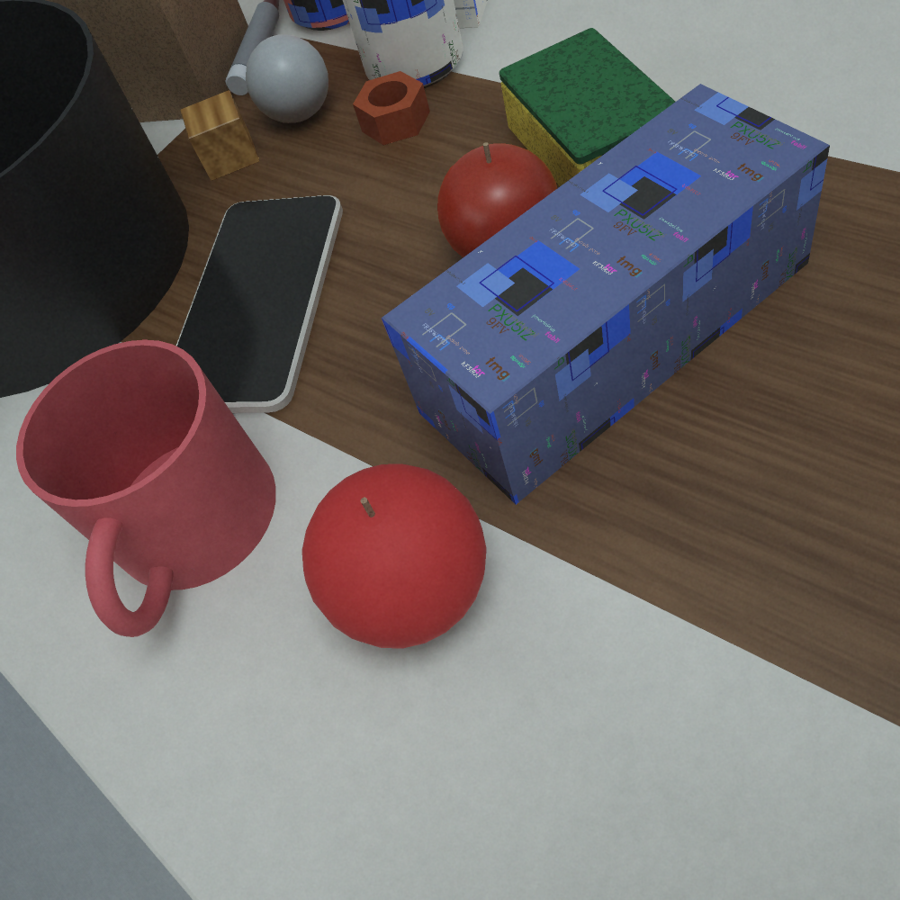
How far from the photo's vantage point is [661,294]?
35.4cm

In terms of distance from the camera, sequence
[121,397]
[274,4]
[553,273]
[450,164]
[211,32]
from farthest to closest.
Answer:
[274,4], [211,32], [450,164], [121,397], [553,273]

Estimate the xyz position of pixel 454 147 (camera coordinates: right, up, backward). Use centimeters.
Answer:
(0.3, 18.1, -52.7)

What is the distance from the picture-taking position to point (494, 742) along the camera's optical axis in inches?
13.05

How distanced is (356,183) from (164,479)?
0.261 m

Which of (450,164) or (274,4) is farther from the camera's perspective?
(274,4)

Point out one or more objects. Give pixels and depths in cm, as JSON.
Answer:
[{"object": "phone", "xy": [261, 299], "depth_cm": 47.7}, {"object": "block", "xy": [219, 135], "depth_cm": 53.5}]

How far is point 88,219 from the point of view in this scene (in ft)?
1.455

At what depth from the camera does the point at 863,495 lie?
355mm

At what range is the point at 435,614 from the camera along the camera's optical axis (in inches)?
12.60

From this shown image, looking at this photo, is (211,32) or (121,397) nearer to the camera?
(121,397)

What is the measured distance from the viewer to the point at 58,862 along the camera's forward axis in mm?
1189

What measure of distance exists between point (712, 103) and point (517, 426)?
7.06 inches

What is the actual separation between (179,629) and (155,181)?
0.258m

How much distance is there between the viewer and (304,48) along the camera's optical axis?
1.764 ft

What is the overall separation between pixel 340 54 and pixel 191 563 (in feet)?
1.294

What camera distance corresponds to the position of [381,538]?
0.314 m

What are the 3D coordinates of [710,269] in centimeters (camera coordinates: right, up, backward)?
(10.9, 7.5, -36.7)
